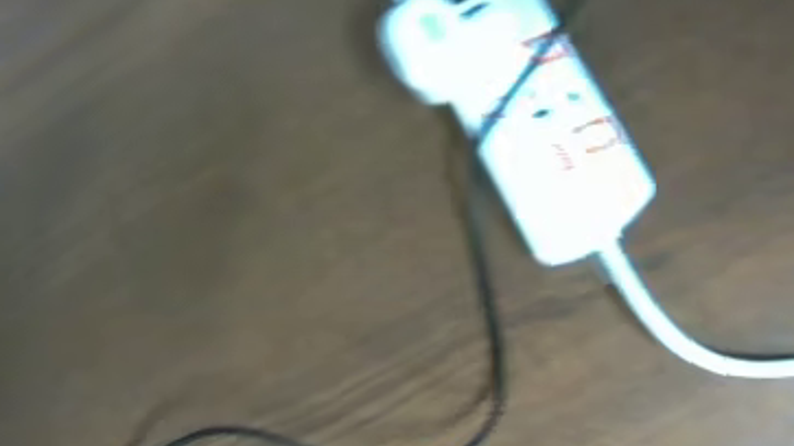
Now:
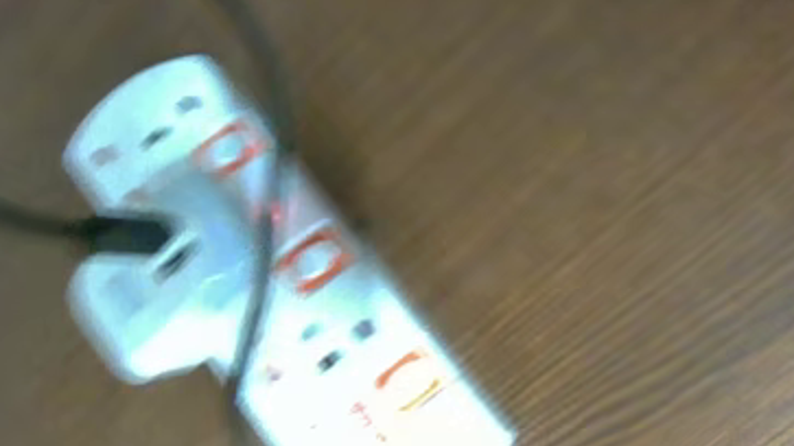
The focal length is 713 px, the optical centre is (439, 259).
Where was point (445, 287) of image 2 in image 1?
[619, 94]
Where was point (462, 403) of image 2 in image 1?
[626, 158]
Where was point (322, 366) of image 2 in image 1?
[536, 116]
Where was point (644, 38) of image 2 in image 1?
out of view
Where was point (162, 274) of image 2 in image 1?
[463, 17]
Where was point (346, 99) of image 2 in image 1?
out of view
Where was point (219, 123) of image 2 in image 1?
out of view
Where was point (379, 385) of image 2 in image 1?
[574, 133]
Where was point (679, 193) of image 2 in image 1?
[792, 59]
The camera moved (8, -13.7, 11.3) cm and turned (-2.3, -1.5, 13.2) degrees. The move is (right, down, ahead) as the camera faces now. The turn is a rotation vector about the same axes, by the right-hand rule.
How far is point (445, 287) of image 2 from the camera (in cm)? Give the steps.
In image 1: (619, 94)
Lens distortion: small
Without the rotation = (619, 94) rotated by (2.3, 1.5, -13.2) degrees = (594, 23)
Shift in y = 23 - 287 = -264 px
Pixels from centre = 23 - 259 = -236 px
Depth = (focal length × move down - pixels from centre × move ahead) / shift = (713 × (-13.7) - (-236) × 11.3) / (-264) = (-9768.1 - (-2666.8)) / (-264) = -7101.3 / (-264) = 26.9 cm
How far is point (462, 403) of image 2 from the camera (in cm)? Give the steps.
In image 1: (626, 158)
Lens distortion: small
Without the rotation = (626, 158) rotated by (2.3, 1.5, -13.2) degrees = (616, 85)
Shift in y = 85 - 403 = -318 px
Pixels from centre = 85 - 259 = -174 px
Depth = (focal length × move down - pixels from centre × move ahead) / shift = (713 × (-13.7) - (-174) × 11.3) / (-318) = (-9768.1 - (-1966.2)) / (-318) = -7801.9 / (-318) = 24.5 cm
